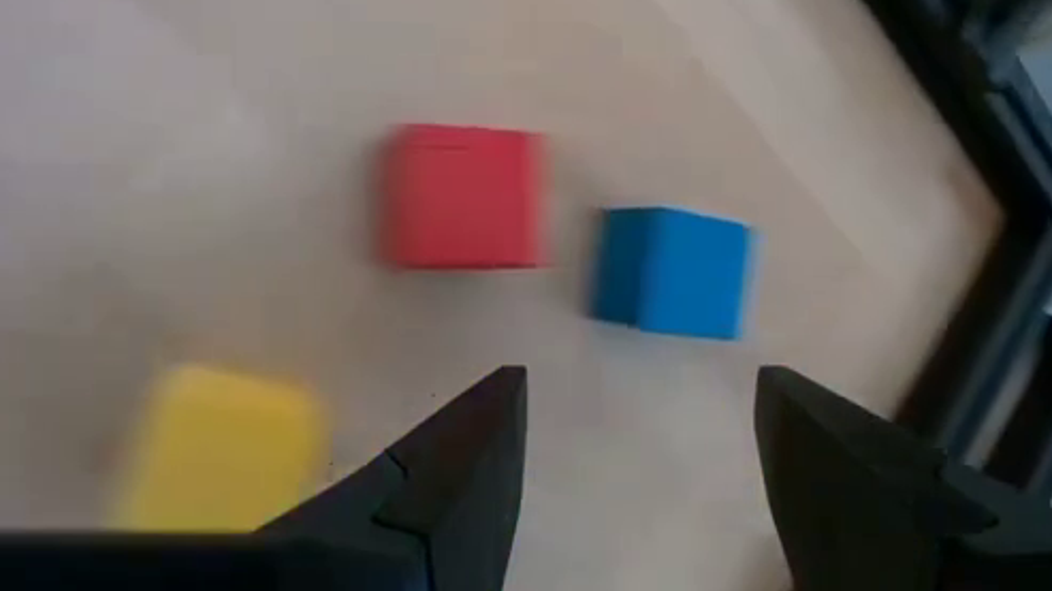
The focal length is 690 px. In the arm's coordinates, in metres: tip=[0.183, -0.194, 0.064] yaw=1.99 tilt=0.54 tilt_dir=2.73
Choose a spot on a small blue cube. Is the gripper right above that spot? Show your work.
Small blue cube: at (673, 265)
Spot straight below the gripper: (495, 344)
Error right in the picture ≈ 0.035 m
Error up in the picture ≈ 0.020 m
Picture right, in the arm's axes = (cos(yaw), sin(yaw)) = (cos(1.99), sin(1.99)) = (-0.407, 0.913)
Picture up, in the arm's axes = (-sin(yaw), cos(yaw)) = (-0.913, -0.407)
Move = error right × picture right + error up × picture up = 0.035 × (-0.407, 0.913) + 0.020 × (-0.913, -0.407) = (-0.033, 0.024) m
Target = tip + move = (0.183, -0.194) + (-0.033, 0.024) = (0.150, -0.170) m
Distance to move = √((-0.033)² + 0.024²) = 0.041 m
Lined up (within 0.02 m)? 0.041 ≥ 0.02, so no
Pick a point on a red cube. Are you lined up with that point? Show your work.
Red cube: at (459, 171)
Spot straight below the gripper: (495, 344)
Error right in the picture ≈ -0.017 m
Error up in the picture ≈ 0.040 m
Picture right, in the arm's axes = (cos(yaw), sin(yaw)) = (cos(1.99), sin(1.99)) = (-0.407, 0.913)
Picture up, in the arm's axes = (-sin(yaw), cos(yaw)) = (-0.913, -0.407)
Move = error right × picture right + error up × picture up = -0.017 × (-0.407, 0.913) + 0.040 × (-0.913, -0.407) = (-0.030, -0.032) m
Target = tip + move = (0.183, -0.194) + (-0.030, -0.032) = (0.153, -0.226) m
Distance to move = √((-0.030)² + (-0.032)²) = 0.044 m
Lined up (within 0.02 m)? 0.044 ≥ 0.02, so no
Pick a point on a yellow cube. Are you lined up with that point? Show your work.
Yellow cube: at (233, 438)
Spot straight below the gripper: (495, 344)
Error right in the picture ≈ -0.061 m
Error up in the picture ≈ -0.013 m
Picture right, in the arm's axes = (cos(yaw), sin(yaw)) = (cos(1.99), sin(1.99)) = (-0.407, 0.913)
Picture up, in the arm's axes = (-sin(yaw), cos(yaw)) = (-0.913, -0.407)
Move = error right × picture right + error up × picture up = -0.061 × (-0.407, 0.913) + (-0.013) × (-0.913, -0.407) = (0.037, -0.050) m
Target = tip + move = (0.183, -0.194) + (0.037, -0.050) = (0.220, -0.244) m
Distance to move = √(0.037² + (-0.050)²) = 0.062 m
Lined up (within 0.02 m)? 0.062 ≥ 0.02, so no
